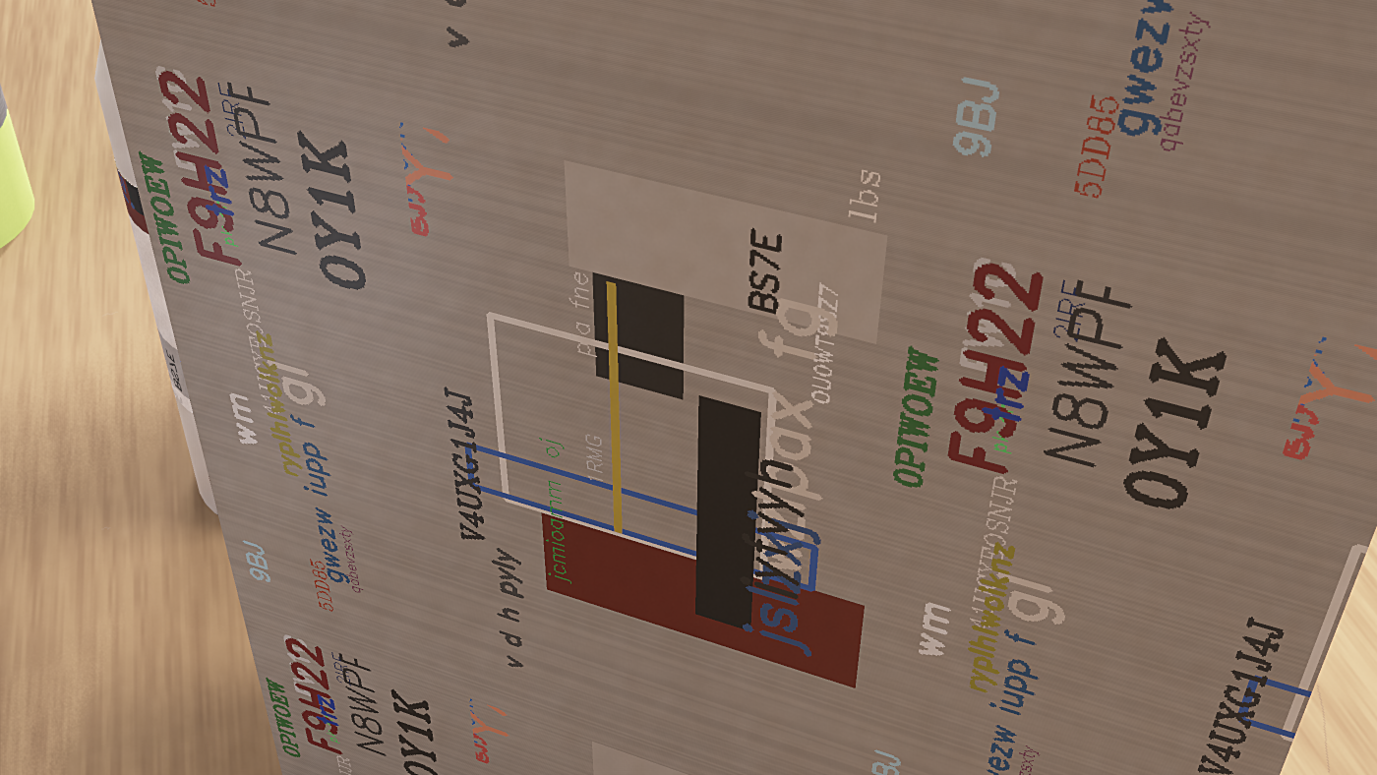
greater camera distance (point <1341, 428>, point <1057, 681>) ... Point <1057, 681>
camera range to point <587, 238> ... 24cm
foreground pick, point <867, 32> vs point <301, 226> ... Point <867, 32>
